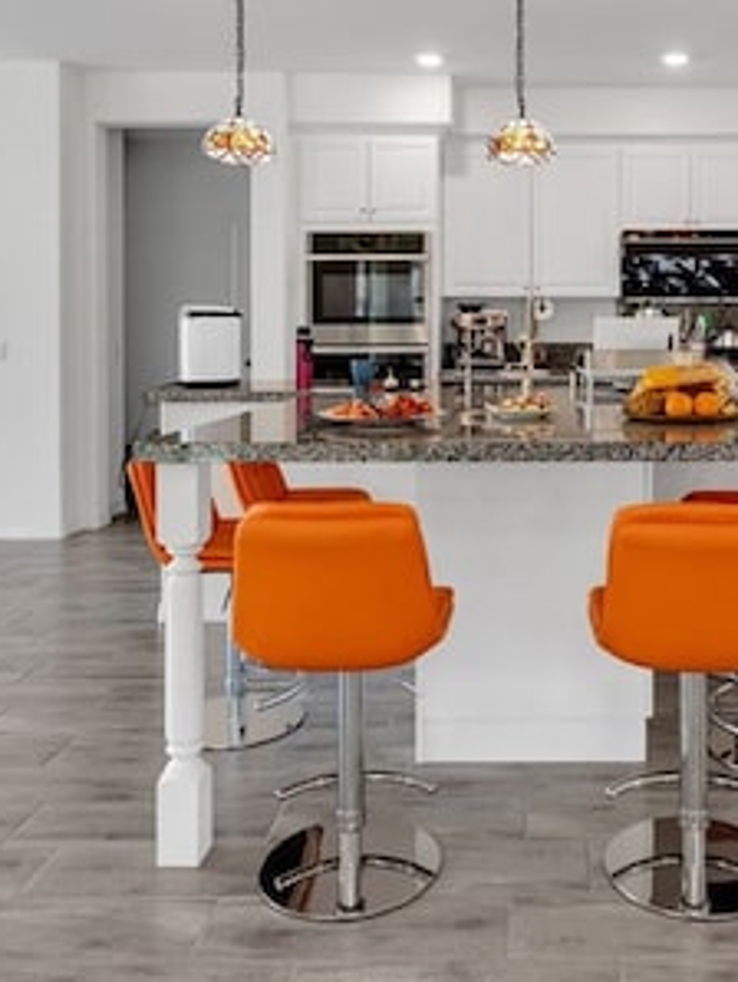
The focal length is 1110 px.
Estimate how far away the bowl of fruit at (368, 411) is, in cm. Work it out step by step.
Endpoints: (317, 410), (434, 409)
Physical span ≈ 33.5 cm
Span in pixels = √((434 - 317)² + (410 - 409)²) = 117 px
Depth = focal length × physical span / span in pixels = 1110 × 33.5 / 117 = 317.8 cm
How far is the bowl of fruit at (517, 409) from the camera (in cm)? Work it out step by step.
Endpoints: (484, 415), (551, 404)
Physical span ≈ 19.5 cm
Span in pixels = √((551 - 484)² + (415 - 404)²) = 68 px
Depth = focal length × physical span / span in pixels = 1110 × 19.5 / 68 = 318.3 cm
